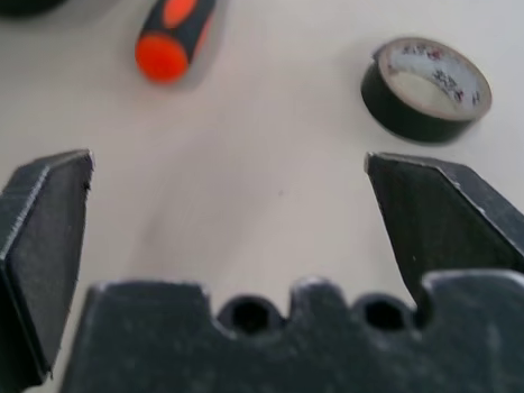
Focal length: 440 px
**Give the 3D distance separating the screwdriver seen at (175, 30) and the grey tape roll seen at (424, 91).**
Around 12.6 centimetres

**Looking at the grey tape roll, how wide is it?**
Around 5.5 centimetres

